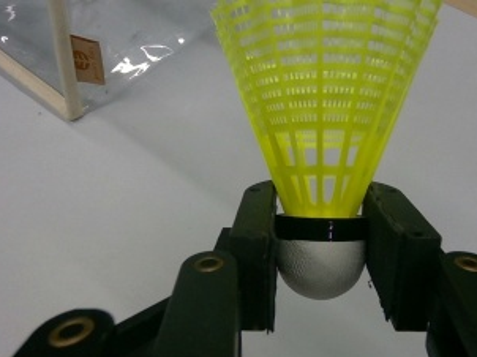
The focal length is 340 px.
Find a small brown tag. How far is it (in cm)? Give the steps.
Position in the image: (89, 63)
Endpoints: (85, 38), (91, 82)
Apparent size = sqrt((91 - 85)^2 + (82 - 38)^2) = 44 px
Real size: about 2.9 cm
Distance = focal length * real size / apparent size = 340 * 2.9 / 44 = 22.4 cm
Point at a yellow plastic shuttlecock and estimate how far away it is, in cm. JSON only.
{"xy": [326, 56], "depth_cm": 7.4}
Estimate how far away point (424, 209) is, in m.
0.234
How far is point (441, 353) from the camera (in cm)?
6.6
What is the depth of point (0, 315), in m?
0.187
